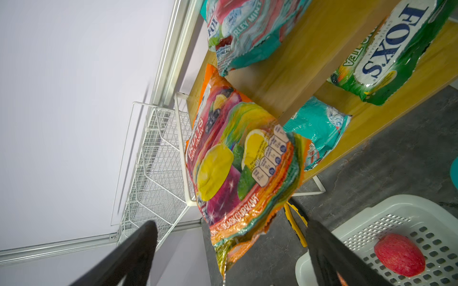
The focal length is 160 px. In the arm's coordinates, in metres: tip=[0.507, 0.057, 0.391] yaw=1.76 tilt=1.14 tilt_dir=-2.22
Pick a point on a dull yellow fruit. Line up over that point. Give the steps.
Dull yellow fruit: at (217, 162)
Where the gripper would land: (258, 224)
Offset right in the image ≈ -0.027 m
Offset up in the image ≈ 0.040 m
Image right, in the arm's axes = (cos(yaw), sin(yaw)) = (cos(1.76), sin(1.76)) = (-0.188, 0.982)
Image up, in the arm's axes = (-sin(yaw), cos(yaw)) = (-0.982, -0.188)
Move = offset right · image right + offset up · image up = -0.027 · (-0.188, 0.982) + 0.040 · (-0.982, -0.188) = (-0.034, -0.034) m
Goal = tip + move = (0.507, 0.057) + (-0.034, -0.034) = (0.473, 0.023) m
Length of the move = √((-0.034)² + (-0.034)²) = 0.048 m
Lined up to begin with (within 0.02 m)? 0.048 ≥ 0.02, so no
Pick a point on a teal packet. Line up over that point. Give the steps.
Teal packet: at (318, 122)
Where the gripper would land: (258, 224)
Offset right in the image ≈ -0.022 m (measured in the arm's xy plane; from this camera angle, the point appears right of the landing spot)
Offset up in the image ≈ 0.107 m
Image right, in the arm's axes = (cos(yaw), sin(yaw)) = (cos(1.76), sin(1.76)) = (-0.188, 0.982)
Image up, in the arm's axes = (-sin(yaw), cos(yaw)) = (-0.982, -0.188)
Move = offset right · image right + offset up · image up = -0.022 · (-0.188, 0.982) + 0.107 · (-0.982, -0.188) = (-0.101, -0.042) m
Goal = tip + move = (0.507, 0.057) + (-0.101, -0.042) = (0.406, 0.015) m
Length of the move = √((-0.101)² + (-0.042)²) = 0.109 m
Lined up to begin with (within 0.02 m)? 0.109 ≥ 0.02, so no
